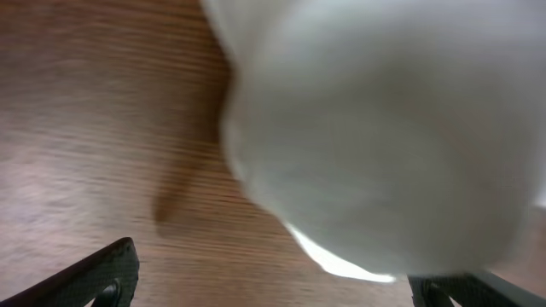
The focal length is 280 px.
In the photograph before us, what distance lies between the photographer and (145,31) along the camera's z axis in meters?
0.078

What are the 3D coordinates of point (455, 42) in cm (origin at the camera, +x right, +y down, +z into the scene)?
(5.4, -3.3, 8.1)

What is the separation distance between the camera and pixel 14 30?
0.251 feet

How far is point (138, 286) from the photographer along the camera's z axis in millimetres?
116

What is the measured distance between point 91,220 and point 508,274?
17.6 centimetres

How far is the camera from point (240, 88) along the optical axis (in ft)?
0.282

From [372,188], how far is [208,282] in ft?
0.256

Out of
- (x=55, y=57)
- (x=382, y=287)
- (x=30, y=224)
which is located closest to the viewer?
(x=55, y=57)

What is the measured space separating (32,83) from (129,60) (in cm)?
3.0

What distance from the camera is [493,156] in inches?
3.73

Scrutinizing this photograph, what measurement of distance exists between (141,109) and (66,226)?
0.185 ft

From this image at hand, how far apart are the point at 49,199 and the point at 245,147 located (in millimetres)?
73

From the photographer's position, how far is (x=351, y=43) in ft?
0.265

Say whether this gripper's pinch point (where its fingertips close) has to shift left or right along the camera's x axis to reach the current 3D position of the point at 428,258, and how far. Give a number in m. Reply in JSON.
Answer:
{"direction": "right", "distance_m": 0.048}

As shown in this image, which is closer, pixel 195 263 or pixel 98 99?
pixel 98 99

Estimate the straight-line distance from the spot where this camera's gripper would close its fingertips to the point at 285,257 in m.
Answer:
0.021

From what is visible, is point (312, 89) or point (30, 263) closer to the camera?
point (312, 89)

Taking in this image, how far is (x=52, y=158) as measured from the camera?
0.091 m

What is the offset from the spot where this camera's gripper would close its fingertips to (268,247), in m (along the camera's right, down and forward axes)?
(-0.001, 0.004, 0.016)

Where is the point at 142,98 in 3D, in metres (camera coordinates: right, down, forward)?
(-0.041, -0.017, 0.086)

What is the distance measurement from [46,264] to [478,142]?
167mm

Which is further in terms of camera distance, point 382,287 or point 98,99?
point 382,287

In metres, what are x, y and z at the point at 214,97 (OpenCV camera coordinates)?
(-0.019, -0.018, 0.087)

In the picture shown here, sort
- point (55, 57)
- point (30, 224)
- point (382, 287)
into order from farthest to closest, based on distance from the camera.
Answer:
point (382, 287) → point (30, 224) → point (55, 57)

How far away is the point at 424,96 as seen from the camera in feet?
0.285

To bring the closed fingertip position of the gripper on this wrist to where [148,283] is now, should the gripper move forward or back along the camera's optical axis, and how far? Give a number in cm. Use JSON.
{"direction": "forward", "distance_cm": 2.0}

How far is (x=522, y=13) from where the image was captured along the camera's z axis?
7.9 cm
